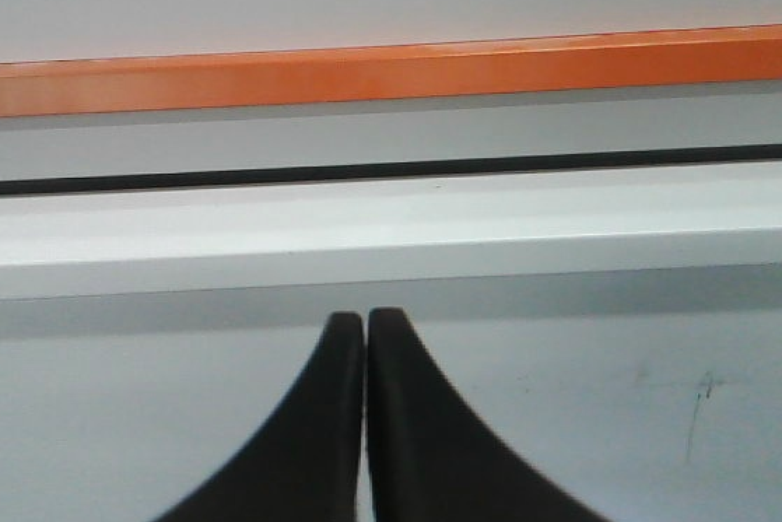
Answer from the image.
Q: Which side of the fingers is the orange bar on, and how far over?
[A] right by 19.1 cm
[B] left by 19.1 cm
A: A
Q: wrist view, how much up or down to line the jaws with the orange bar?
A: up by 1.0 cm
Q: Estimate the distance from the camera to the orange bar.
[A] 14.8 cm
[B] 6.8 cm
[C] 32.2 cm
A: C
